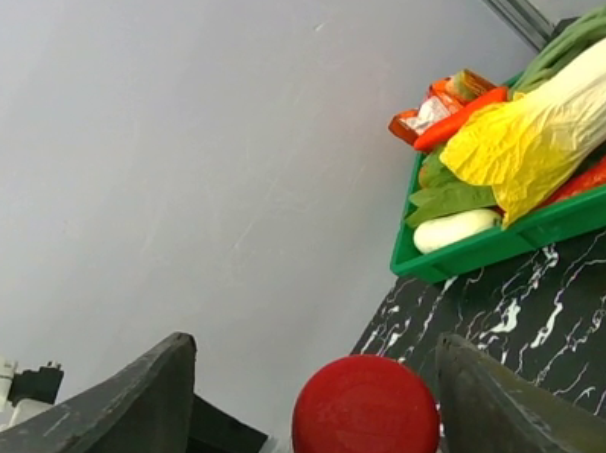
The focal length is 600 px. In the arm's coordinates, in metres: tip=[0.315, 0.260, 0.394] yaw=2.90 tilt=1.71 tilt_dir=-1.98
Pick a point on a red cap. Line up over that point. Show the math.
Red cap: pixel (366, 414)
Spot straight below the gripper: right of the picture
Gap right in the picture ≈ 0.011 m (measured parallel to the ground, though from here the point appears left of the landing spot)
Gap up in the picture ≈ -0.025 m
Picture right, in the arm's axes = (cos(yaw), sin(yaw)) = (cos(2.90), sin(2.90)) = (-0.971, 0.239)
Picture up, in the arm's axes = (-sin(yaw), cos(yaw)) = (-0.239, -0.971)
Move = gap right × picture right + gap up × picture up = 0.011 × (-0.971, 0.239) + (-0.025) × (-0.239, -0.971) = (-0.005, 0.027) m
Target = tip + move = (0.315, 0.260) + (-0.005, 0.027) = (0.310, 0.287) m
Distance to move = √((-0.005)² + 0.027²) = 0.027 m
Lined up before moving (within 0.02 m)? 0.027 ≥ 0.02, so no
